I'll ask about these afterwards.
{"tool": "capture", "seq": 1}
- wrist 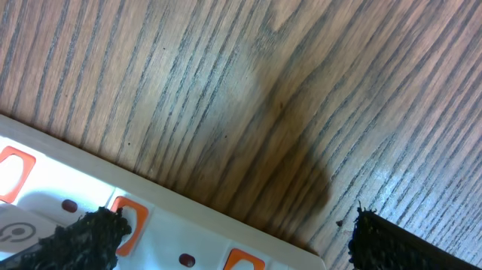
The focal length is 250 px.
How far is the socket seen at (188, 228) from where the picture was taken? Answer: The socket seen at (188, 228) sits about 10.5 cm away.
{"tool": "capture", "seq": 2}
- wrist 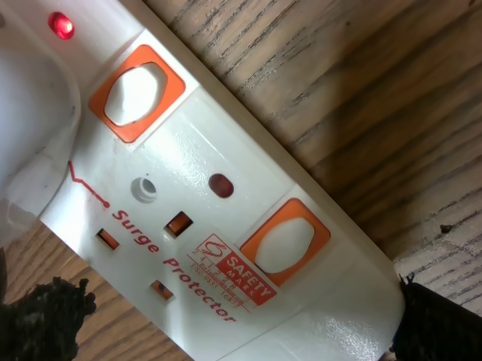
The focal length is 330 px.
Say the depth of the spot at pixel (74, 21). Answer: That's 7.9 cm.
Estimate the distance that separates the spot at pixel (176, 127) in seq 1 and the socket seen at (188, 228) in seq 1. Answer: Around 4.7 cm, point to point.
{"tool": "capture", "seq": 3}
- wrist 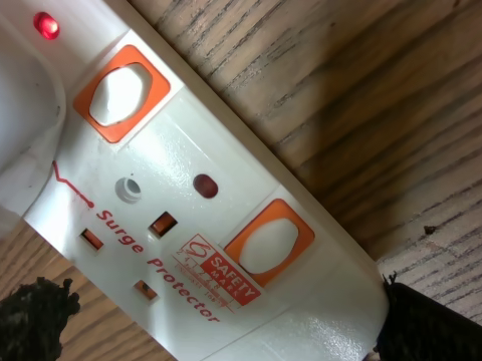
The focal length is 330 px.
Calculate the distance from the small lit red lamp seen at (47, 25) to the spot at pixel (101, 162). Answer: 3.6 cm or so.
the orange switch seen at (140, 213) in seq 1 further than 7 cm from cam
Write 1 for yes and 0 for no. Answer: 1
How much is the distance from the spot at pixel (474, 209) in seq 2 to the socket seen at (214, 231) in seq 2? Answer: It's about 7.8 cm.
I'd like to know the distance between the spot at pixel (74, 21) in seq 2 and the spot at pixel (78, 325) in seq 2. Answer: It's about 8.3 cm.
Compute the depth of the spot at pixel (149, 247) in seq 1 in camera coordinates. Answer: About 10.4 cm from the camera.
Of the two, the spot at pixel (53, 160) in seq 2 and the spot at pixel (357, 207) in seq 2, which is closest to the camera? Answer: The nearer one is the spot at pixel (53, 160) in seq 2.
